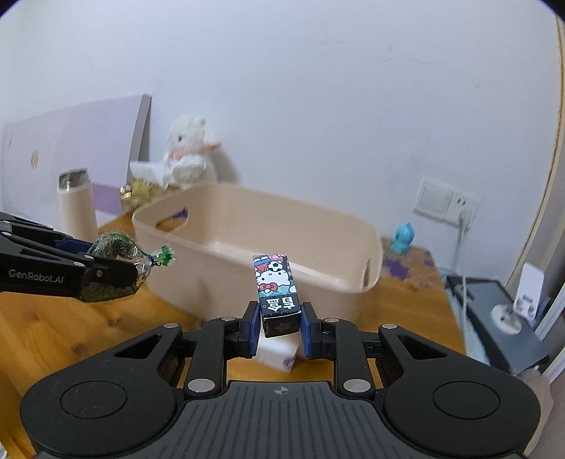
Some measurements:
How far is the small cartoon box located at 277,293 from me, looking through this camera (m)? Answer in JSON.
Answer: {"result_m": 0.141}
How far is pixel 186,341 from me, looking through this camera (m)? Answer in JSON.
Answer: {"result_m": 0.085}
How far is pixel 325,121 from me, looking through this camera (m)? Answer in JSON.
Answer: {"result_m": 0.564}
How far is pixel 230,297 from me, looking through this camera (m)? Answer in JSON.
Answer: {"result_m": 0.261}
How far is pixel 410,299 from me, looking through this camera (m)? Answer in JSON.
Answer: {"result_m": 0.416}
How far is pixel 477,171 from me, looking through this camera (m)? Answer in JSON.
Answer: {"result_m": 0.497}
